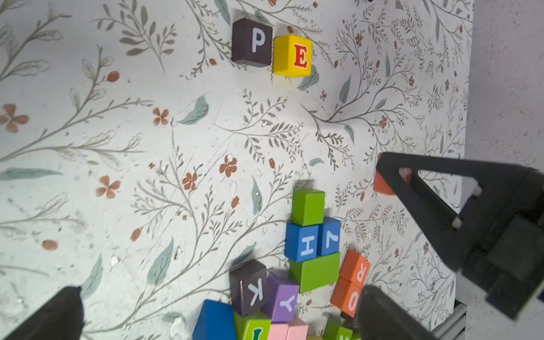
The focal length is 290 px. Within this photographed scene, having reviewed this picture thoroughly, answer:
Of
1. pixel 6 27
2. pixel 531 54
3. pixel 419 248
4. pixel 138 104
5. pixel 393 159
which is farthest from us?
pixel 531 54

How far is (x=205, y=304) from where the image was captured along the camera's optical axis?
23.4cm

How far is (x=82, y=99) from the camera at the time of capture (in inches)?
6.14

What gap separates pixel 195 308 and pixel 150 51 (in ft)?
0.600

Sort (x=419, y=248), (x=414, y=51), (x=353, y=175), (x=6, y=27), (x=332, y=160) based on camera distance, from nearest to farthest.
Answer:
(x=6, y=27) < (x=332, y=160) < (x=353, y=175) < (x=414, y=51) < (x=419, y=248)

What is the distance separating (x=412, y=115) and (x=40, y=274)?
0.456 metres

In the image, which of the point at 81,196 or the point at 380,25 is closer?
the point at 81,196

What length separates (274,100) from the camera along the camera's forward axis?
26.0cm

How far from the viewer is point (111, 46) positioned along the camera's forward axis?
16.3 cm

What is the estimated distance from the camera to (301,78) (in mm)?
280

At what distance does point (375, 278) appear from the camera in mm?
415

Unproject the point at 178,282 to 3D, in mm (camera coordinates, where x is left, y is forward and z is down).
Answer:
(71, 216, 78)

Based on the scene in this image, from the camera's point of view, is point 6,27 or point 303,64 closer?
point 6,27

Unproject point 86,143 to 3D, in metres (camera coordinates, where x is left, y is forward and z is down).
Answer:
(0.113, 0.161, -0.015)

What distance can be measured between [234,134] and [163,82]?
70mm

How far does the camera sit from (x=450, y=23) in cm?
49.3

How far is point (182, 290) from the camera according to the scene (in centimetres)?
21.9

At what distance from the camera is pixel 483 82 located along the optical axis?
60.8 cm

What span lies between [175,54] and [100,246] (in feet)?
0.426

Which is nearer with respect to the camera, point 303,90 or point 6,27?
point 6,27

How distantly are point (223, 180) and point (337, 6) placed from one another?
216mm

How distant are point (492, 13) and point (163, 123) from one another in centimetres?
68.5

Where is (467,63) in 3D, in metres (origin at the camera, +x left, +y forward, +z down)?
(-0.346, 0.555, -0.182)
